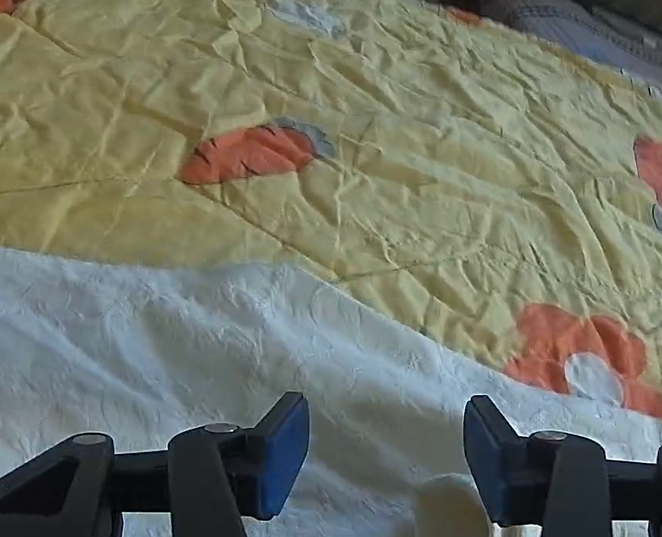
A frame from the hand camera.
**Question:** How far into the scene is the cream-white pants located at (x=27, y=339), counting from the camera?
**Answer:** 0.174 m

**Question:** How far into the scene is the striped pillow located at (x=576, y=24), counting from the camera?
**Answer:** 0.948 m

**Question:** How far into the scene is pixel (x=400, y=372), counting from the camera?
**Answer:** 0.202 m

**Question:** How far into the scene is the yellow quilt located at (x=423, y=177), counting from the camera?
**Answer:** 0.341 m

**Question:** How far into the scene is the bed located at (x=374, y=113), counting from the camera?
**Answer:** 0.389 m

**Question:** How far into the scene is pixel (x=49, y=70), counting from the camera?
**Answer:** 0.320 m

